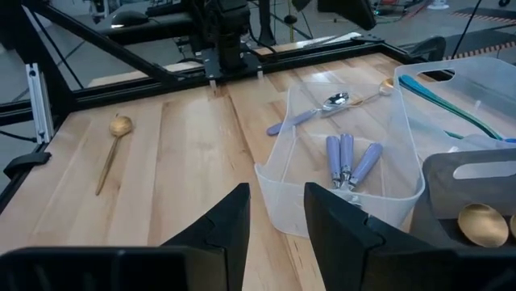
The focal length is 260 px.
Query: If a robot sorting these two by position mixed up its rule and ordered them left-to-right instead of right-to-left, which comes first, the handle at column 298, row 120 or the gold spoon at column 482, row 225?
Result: the handle
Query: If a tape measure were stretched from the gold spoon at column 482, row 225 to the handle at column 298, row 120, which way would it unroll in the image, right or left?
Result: left
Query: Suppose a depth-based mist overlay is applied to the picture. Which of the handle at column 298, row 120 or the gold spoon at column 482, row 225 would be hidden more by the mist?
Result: the handle
